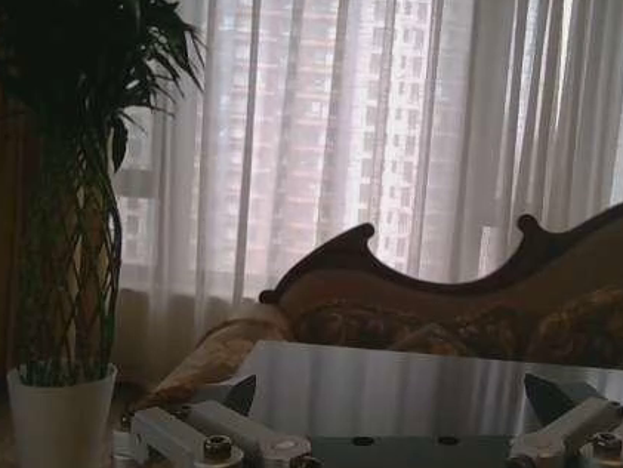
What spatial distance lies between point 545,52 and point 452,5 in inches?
17.74

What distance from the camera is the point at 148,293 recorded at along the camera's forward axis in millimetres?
2644

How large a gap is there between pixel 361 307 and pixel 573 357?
637mm

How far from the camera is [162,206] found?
2.606m

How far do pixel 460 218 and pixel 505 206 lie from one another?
20.2 cm

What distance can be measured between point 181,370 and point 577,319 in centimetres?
114.7

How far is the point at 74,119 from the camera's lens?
184.3cm

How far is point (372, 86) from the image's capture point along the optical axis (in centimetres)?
249.5

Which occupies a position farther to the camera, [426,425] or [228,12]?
[228,12]

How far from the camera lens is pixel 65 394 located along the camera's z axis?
1.815 metres

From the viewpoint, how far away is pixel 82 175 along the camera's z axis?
6.216ft

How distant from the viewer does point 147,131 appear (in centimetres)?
261.0

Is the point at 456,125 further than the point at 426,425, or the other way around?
the point at 456,125

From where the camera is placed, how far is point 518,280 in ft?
6.331

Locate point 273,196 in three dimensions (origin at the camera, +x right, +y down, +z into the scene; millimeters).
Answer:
(-165, -163, 2556)

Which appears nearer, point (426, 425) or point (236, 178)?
point (426, 425)

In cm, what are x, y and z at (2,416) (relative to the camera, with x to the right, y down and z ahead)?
(-120.3, 71.5, 234.7)

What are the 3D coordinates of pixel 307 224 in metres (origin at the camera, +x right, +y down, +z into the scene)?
(-0.018, -0.042, 2.554)

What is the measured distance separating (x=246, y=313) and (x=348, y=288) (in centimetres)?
34.1

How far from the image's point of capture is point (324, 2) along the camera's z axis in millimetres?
2487

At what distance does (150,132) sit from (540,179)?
171.5cm
